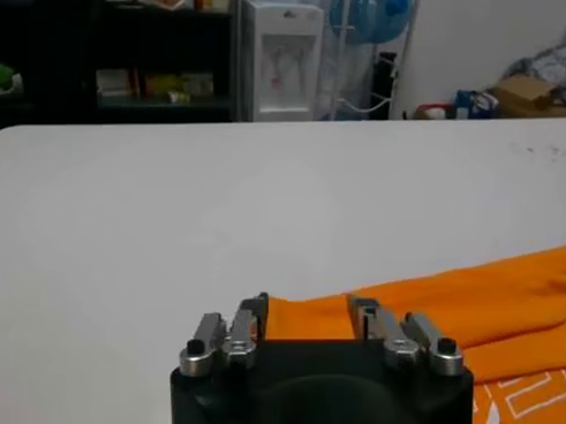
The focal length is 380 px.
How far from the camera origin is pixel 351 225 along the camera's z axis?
42.4 centimetres

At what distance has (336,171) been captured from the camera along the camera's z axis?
535 mm

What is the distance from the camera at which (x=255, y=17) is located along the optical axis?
149.7 centimetres

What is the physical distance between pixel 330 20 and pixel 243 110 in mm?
585

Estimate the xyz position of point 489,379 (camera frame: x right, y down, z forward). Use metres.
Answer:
(0.145, 0.118, 0.260)

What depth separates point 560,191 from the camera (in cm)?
52.6

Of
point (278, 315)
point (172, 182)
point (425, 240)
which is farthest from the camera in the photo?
point (172, 182)

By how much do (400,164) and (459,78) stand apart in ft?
6.971

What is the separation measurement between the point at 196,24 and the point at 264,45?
0.402 metres

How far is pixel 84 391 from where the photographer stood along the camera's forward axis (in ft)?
0.811

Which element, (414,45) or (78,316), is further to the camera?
(414,45)

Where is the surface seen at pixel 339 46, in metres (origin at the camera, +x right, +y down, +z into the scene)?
(0.257, -0.751, 1.719)

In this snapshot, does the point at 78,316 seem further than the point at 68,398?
Yes

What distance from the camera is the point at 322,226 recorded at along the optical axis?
16.48 inches

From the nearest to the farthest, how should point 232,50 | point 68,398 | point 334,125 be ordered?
point 68,398 < point 334,125 < point 232,50

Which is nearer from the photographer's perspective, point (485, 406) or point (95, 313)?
point (485, 406)

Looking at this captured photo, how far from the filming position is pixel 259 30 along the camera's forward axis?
1522 millimetres

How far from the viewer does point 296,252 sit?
37.9 cm

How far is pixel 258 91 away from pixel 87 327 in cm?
151.6

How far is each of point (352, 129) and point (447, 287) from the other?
0.408 m

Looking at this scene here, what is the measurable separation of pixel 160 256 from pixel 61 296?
0.285ft

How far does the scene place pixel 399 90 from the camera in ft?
7.459

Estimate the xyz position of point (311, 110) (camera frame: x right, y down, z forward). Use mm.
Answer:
(136, -480, 1789)
